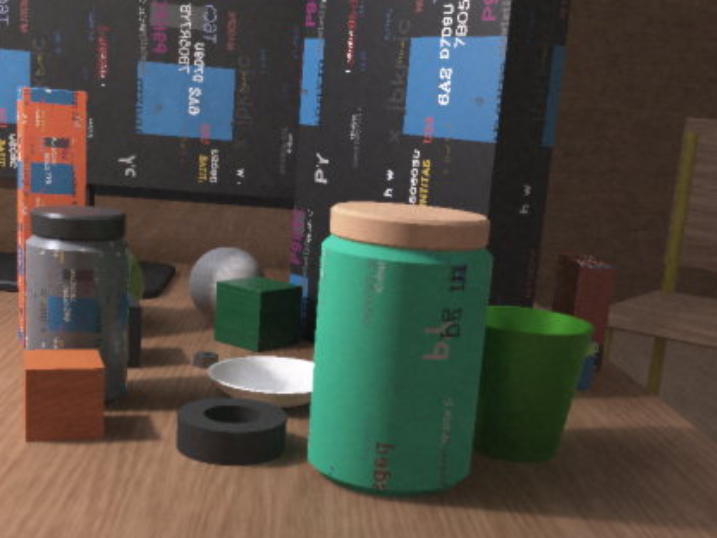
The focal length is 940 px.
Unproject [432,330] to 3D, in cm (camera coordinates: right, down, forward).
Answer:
(3.6, 3.0, 44.9)

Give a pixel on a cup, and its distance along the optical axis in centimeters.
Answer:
(527,382), 51.6 centimeters

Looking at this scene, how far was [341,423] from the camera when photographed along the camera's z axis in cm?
46.4

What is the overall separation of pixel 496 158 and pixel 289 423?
0.719 ft

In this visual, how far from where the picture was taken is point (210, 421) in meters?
0.502

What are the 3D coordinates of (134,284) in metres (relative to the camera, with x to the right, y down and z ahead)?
(-0.183, 0.013, 0.770)

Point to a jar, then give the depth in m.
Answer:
(79,286), 0.547 m

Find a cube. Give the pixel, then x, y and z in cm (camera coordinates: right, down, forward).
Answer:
(62,394), at (-16.0, 6.8, 50.6)

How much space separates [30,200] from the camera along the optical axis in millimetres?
676

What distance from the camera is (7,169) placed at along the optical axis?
0.944m

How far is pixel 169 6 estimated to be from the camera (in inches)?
36.65

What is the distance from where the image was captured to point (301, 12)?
94.1 centimetres

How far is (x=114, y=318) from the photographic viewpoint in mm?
564

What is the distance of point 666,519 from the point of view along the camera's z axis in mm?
464
